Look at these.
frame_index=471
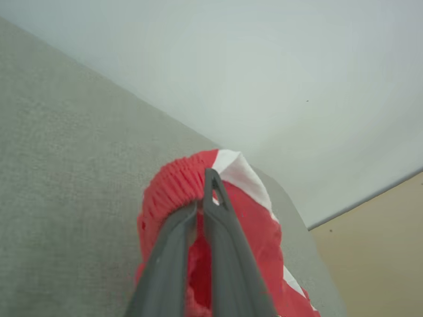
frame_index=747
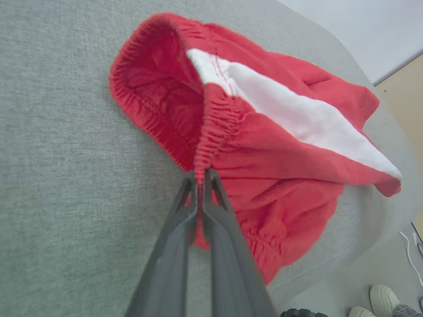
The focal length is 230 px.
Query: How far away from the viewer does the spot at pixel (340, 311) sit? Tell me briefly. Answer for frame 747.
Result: 673 millimeters from the camera.
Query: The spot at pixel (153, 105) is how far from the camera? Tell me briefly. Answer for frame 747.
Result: Somewhere near 152 millimeters.
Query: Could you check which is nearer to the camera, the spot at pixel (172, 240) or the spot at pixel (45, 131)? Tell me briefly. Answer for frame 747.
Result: Looks like the spot at pixel (172, 240).
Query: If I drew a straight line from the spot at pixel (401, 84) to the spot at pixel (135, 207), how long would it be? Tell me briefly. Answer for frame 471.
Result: Roughly 823 millimeters in a straight line.
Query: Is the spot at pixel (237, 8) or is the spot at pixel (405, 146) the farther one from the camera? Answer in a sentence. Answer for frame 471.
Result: That's the spot at pixel (405, 146).
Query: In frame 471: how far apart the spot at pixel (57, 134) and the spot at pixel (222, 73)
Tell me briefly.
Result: approx 425 millimeters
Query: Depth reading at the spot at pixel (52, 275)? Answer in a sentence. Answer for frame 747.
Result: The spot at pixel (52, 275) sits about 95 millimeters away.
